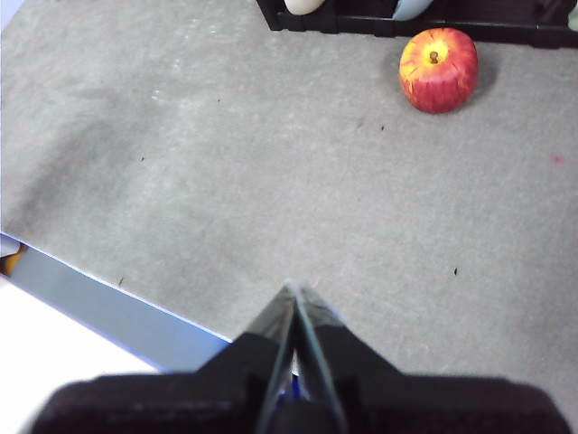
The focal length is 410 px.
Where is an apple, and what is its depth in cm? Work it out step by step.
Pixel: (438, 63)
Endpoints: (438, 28), (438, 112)
Size in pixels = 112 − 28 = 84 px
Physical size ≈ 7.4 cm
Depth = focal length × physical size ÷ size in pixels = 410 × 7.4 ÷ 84 = 36.1 cm
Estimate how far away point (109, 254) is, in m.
0.475
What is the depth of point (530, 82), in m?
0.391
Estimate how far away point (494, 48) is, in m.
0.419
